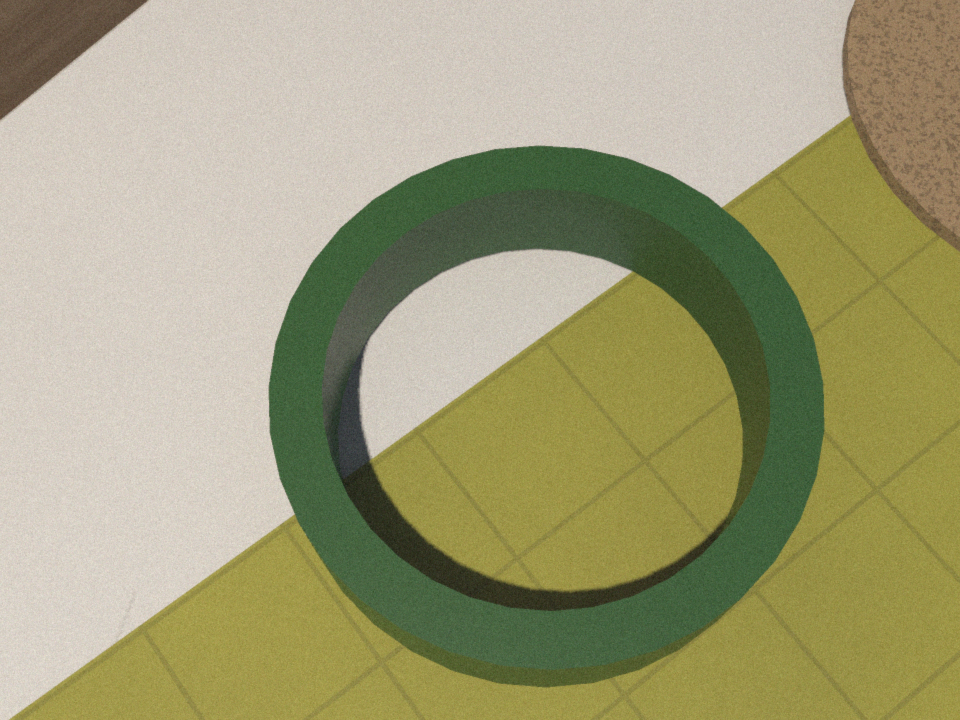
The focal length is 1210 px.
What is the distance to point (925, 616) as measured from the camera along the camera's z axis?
8.48 inches

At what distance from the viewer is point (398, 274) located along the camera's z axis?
0.748 feet

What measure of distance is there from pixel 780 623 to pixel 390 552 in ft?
0.24

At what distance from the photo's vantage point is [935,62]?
0.830 feet

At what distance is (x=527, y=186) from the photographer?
0.722 ft

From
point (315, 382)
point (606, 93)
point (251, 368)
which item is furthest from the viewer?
point (606, 93)

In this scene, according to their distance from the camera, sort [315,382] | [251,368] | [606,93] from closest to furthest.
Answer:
[315,382], [251,368], [606,93]

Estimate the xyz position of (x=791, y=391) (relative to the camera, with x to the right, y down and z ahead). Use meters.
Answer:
(0.053, 0.005, 0.205)

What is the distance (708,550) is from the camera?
0.20 meters

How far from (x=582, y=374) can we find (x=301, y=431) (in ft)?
0.19

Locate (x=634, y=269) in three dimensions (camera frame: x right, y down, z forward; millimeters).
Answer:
(30, -18, 239)

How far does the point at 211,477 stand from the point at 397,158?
0.08m

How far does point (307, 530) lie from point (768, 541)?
75 millimetres

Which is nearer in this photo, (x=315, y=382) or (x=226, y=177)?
(x=315, y=382)

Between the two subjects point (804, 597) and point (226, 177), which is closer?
point (804, 597)

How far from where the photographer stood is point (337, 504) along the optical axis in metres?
0.20

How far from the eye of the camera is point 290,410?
8.06 inches

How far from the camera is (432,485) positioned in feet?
0.74

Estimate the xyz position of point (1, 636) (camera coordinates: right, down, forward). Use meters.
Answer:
(-0.085, 0.049, 0.216)

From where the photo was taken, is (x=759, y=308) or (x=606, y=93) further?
(x=606, y=93)

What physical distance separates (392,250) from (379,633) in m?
0.07

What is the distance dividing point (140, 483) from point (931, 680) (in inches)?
5.76

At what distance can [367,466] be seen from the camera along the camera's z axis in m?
0.23
